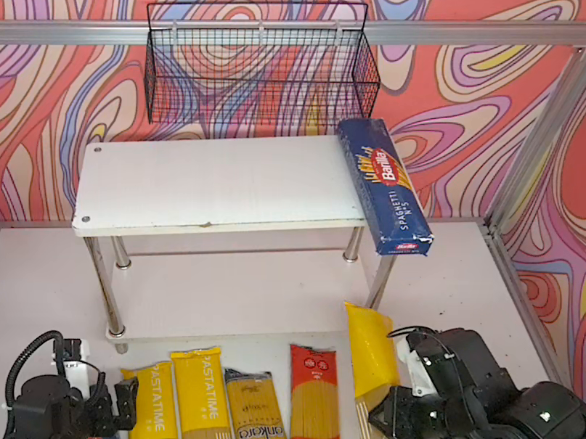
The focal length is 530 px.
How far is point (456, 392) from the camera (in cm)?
56.6
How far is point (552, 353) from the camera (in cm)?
107.7
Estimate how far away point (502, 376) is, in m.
0.56
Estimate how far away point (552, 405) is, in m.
0.51
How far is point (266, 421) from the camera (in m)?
0.91
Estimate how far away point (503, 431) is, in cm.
50.4
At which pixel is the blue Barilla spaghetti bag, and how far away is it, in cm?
(402, 231), 69.2 cm
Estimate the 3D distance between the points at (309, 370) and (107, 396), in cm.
39.8
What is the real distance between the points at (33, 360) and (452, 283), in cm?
89.3
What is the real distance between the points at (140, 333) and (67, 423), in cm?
33.2
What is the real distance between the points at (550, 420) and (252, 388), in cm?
51.9
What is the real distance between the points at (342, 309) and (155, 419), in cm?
36.1
